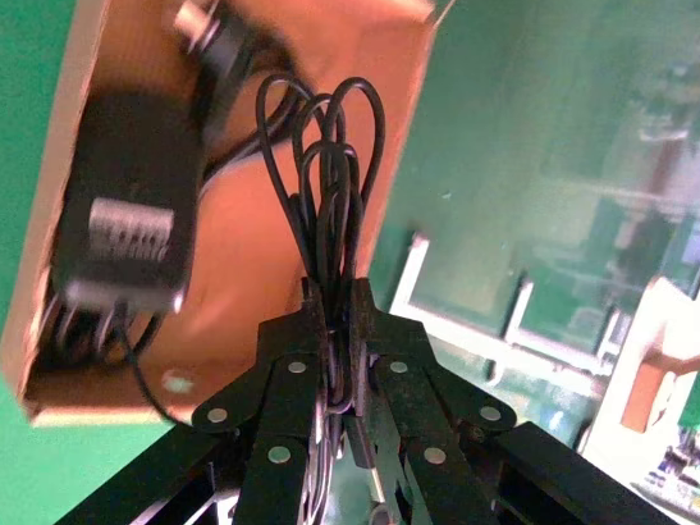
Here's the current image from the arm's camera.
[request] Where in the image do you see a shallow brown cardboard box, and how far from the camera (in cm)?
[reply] (72, 127), 21.8 centimeters
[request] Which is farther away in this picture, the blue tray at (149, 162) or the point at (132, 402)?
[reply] no blue tray in view
